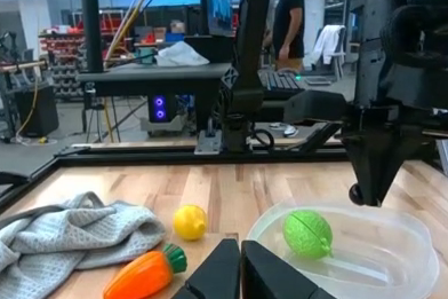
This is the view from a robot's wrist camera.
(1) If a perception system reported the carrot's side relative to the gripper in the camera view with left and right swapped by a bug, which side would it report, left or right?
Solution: Right.
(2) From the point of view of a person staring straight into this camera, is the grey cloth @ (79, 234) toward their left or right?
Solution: Right.
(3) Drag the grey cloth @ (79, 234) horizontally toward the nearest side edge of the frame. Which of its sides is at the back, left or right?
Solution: Right.
